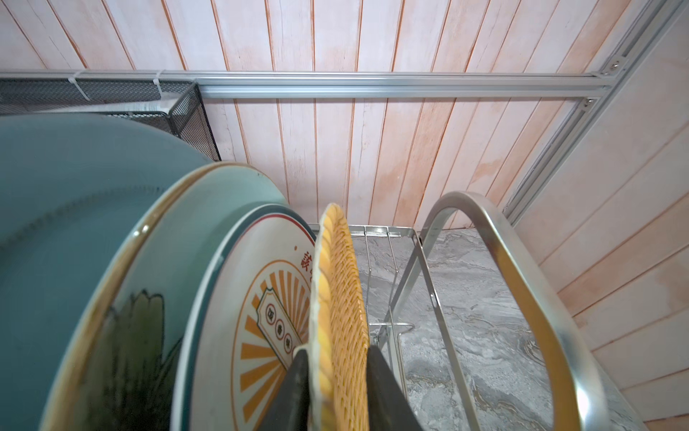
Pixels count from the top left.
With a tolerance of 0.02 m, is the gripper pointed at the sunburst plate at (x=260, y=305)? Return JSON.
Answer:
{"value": false}
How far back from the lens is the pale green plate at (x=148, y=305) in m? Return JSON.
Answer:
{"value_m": 0.082}
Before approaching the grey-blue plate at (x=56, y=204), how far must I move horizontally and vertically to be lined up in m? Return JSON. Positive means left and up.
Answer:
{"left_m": 0.107, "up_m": 0.052}
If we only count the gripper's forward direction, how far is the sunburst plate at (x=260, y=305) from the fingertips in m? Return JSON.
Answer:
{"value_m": 0.037}
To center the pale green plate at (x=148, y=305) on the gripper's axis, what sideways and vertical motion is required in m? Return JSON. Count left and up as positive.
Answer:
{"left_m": 0.063, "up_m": 0.027}
